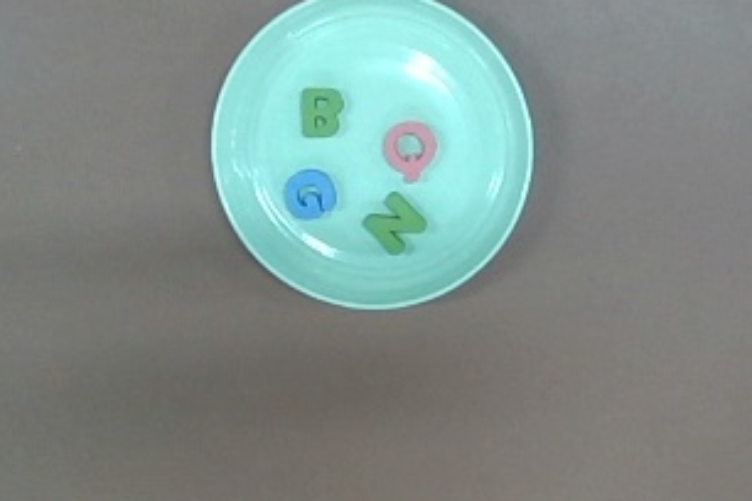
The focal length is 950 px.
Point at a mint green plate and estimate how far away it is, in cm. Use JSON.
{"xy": [372, 133], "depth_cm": 60.7}
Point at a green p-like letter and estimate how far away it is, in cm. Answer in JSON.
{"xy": [323, 104], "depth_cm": 60.1}
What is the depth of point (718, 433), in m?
0.64
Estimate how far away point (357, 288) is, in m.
0.61
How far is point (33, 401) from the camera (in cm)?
63.4
